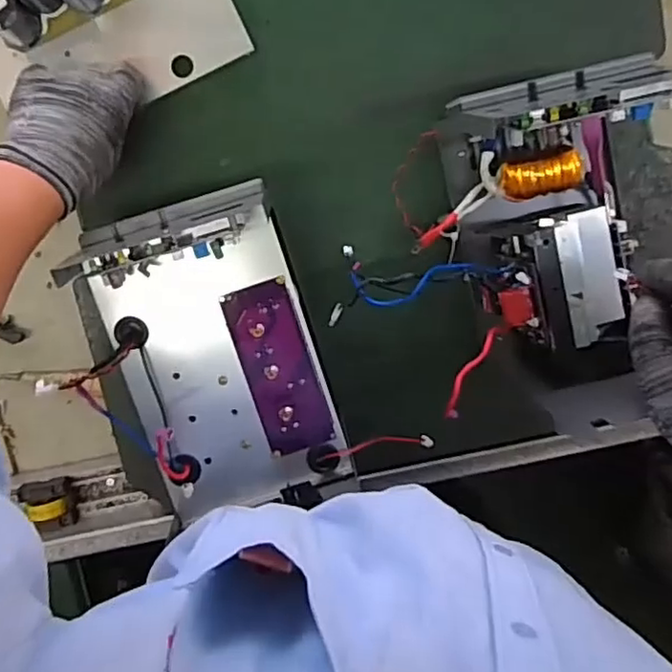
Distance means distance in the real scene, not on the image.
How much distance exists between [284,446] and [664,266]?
30.5 centimetres

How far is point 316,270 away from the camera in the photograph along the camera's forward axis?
0.610m

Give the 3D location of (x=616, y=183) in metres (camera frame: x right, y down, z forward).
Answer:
(0.256, -0.141, 0.594)

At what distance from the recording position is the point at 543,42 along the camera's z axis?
1.943ft

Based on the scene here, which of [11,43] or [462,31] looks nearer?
[11,43]

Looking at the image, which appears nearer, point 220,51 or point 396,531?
point 396,531

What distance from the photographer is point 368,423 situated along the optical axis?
62.6 centimetres

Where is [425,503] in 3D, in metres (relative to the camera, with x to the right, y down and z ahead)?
(0.058, 0.109, 0.429)

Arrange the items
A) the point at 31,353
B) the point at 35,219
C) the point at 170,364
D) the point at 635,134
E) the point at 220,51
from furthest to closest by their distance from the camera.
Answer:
the point at 31,353 > the point at 635,134 > the point at 220,51 > the point at 170,364 > the point at 35,219

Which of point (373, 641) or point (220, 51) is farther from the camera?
point (220, 51)

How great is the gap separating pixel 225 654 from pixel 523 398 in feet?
1.293

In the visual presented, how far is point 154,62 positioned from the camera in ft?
1.815

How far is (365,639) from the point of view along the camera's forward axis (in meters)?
0.291

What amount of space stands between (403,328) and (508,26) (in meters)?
0.302

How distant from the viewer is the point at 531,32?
59.3cm

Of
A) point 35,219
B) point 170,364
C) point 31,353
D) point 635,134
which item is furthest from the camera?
point 31,353

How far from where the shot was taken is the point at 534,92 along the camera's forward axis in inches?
17.46

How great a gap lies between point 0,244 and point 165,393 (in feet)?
0.539

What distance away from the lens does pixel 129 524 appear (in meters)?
0.690

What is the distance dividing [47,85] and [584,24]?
473 millimetres

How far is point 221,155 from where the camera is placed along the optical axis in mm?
581

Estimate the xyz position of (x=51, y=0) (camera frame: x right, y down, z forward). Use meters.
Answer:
(-0.241, -0.284, 0.515)
